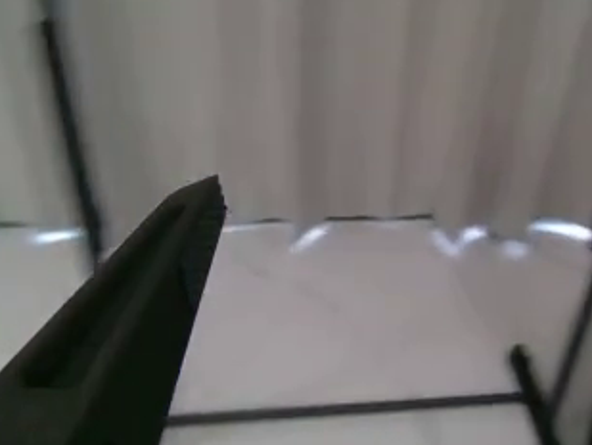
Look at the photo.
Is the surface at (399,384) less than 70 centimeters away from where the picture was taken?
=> No.
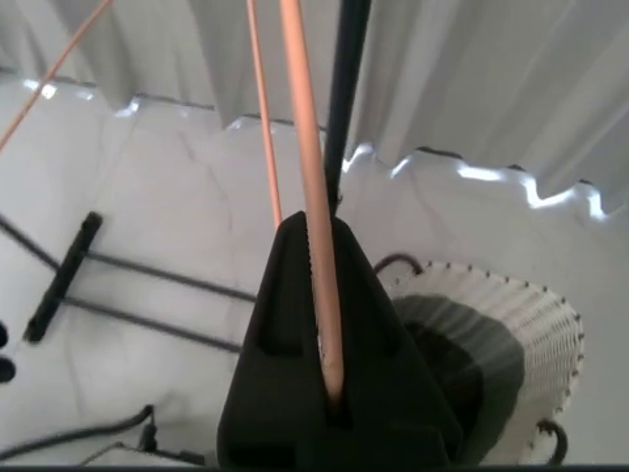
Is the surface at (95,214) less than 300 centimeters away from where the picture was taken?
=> Yes.
